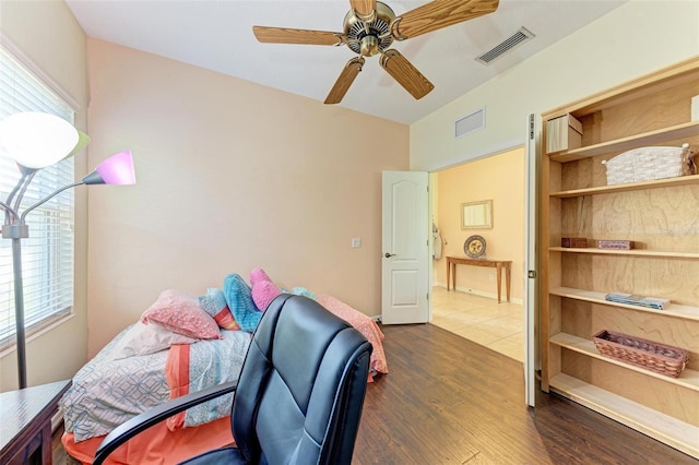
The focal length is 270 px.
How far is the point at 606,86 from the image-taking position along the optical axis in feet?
6.61

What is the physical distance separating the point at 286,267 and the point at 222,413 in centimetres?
171

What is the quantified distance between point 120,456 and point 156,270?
5.05ft

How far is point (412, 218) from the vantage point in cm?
380

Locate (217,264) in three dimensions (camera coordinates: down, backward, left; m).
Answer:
(0.34, -2.87, 1.38)

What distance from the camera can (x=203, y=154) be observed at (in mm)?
2797

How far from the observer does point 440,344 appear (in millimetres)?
3084

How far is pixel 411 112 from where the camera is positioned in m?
3.65

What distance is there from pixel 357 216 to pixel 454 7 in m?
2.55

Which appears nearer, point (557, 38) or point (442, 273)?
point (557, 38)

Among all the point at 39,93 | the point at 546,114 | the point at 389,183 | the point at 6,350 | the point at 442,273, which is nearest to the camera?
the point at 6,350

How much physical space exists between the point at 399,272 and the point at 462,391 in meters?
1.75

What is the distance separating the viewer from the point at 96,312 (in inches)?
94.0

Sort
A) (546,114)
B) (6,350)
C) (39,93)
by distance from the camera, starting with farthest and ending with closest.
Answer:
(546,114)
(39,93)
(6,350)

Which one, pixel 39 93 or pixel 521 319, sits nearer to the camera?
pixel 39 93

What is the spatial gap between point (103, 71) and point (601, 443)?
4614 millimetres

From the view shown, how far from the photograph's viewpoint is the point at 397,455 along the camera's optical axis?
158 cm

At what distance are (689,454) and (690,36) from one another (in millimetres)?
2449

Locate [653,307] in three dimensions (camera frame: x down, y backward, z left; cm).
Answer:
(45, -166, -184)

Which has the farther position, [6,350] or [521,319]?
[521,319]

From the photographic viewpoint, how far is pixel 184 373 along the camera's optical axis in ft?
5.43

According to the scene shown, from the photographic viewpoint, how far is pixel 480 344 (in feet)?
10.1

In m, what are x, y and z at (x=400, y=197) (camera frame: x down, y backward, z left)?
(-0.49, -3.78, -0.70)
